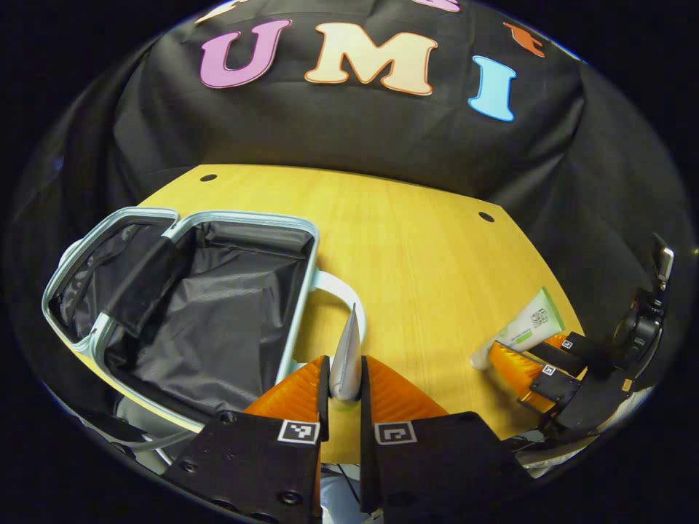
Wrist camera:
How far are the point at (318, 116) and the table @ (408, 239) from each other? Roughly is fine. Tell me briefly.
About 18 in.
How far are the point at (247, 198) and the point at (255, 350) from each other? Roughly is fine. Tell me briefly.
About 16 in.
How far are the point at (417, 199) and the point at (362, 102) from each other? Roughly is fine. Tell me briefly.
About 14 in.
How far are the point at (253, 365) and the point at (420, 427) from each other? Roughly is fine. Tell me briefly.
About 9 in.
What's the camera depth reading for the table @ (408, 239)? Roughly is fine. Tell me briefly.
Looks like 18 in.
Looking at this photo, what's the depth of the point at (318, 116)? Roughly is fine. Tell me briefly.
It's about 21 in away.
